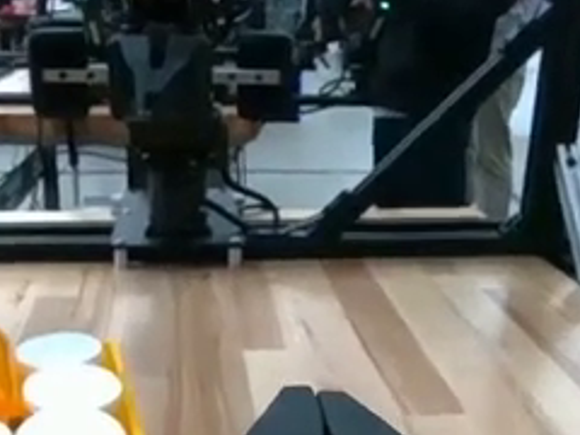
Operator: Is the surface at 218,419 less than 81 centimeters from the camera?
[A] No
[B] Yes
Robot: B
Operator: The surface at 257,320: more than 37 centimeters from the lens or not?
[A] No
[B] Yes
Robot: B
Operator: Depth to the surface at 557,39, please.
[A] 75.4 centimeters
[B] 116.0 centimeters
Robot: A
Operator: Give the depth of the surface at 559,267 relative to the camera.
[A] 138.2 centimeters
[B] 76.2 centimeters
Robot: B
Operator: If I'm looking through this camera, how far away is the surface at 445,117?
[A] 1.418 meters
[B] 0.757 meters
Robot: B
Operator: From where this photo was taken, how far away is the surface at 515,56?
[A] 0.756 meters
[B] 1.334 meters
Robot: A
